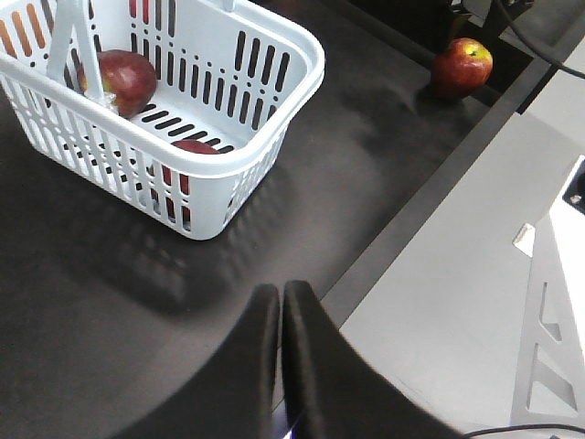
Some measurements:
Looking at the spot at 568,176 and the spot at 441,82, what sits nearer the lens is the spot at 568,176.
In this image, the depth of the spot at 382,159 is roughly 56.0cm.
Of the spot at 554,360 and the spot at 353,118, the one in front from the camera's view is the spot at 554,360.
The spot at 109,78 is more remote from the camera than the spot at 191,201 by 8.1cm.
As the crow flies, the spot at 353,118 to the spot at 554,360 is 34.7cm.
